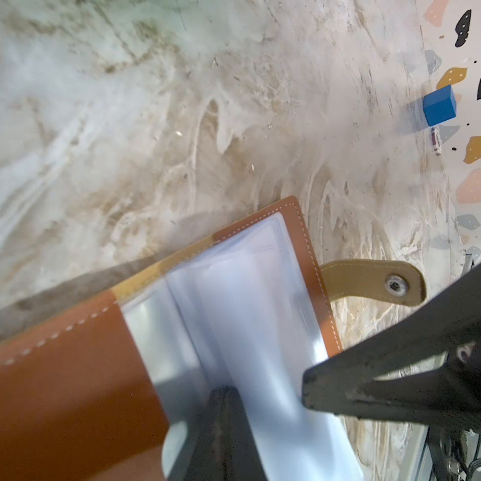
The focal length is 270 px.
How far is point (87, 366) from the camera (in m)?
0.069
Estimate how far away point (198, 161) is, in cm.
10.7
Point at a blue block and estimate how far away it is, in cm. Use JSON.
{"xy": [441, 101], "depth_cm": 36.0}
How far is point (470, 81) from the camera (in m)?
0.450
